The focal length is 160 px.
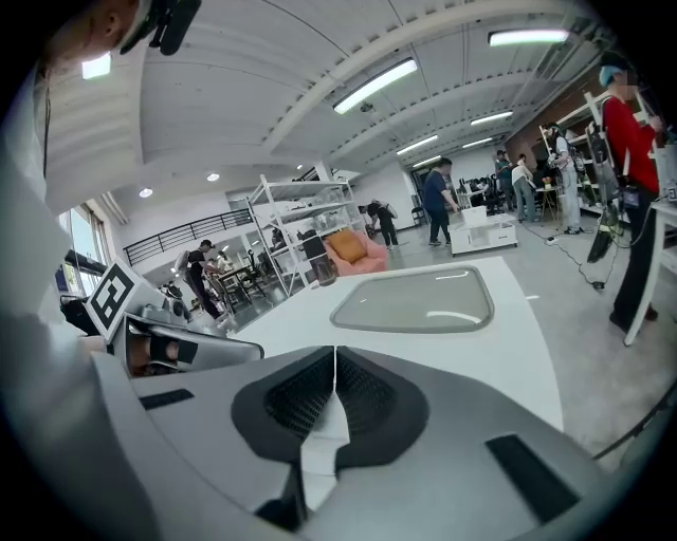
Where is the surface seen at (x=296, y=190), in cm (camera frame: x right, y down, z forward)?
(-68.7, -127.1, 245.6)

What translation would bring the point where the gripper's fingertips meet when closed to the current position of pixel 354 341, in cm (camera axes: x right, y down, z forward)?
(4.1, 9.8, 19.9)

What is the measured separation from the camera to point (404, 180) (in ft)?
16.853

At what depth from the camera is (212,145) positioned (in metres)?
1.673

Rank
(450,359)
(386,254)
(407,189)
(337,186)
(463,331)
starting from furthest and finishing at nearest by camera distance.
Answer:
(407,189)
(337,186)
(386,254)
(463,331)
(450,359)

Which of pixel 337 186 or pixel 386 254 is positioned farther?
pixel 337 186

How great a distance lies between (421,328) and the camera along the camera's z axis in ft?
0.847

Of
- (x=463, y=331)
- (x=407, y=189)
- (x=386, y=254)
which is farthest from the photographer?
(x=407, y=189)

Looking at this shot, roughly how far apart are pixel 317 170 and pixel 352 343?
4115mm

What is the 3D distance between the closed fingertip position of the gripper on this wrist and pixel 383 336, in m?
0.221

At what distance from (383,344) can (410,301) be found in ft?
0.460

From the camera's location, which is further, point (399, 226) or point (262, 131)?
point (399, 226)

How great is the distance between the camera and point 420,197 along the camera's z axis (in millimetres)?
5534

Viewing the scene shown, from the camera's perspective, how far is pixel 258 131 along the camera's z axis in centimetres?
192.3

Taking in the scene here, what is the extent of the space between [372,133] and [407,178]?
2984mm

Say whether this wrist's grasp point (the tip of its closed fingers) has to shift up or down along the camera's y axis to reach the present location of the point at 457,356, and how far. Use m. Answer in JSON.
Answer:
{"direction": "down", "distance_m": 0.075}

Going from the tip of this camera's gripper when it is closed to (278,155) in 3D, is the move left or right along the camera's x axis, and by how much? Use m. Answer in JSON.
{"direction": "left", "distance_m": 1.141}

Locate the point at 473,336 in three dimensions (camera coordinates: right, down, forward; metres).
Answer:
(0.211, 0.108, 0.194)

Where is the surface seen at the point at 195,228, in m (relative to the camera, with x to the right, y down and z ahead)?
(-6.337, -1.713, 5.588)

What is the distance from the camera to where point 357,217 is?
3.375 m

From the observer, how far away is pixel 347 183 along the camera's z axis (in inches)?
123.55

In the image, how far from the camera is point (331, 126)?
8.237 ft

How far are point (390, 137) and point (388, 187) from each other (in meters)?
1.973

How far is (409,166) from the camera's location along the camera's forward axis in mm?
5213

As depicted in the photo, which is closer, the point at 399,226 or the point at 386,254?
the point at 386,254

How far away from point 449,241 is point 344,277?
3.045m

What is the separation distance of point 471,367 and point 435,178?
306.8cm
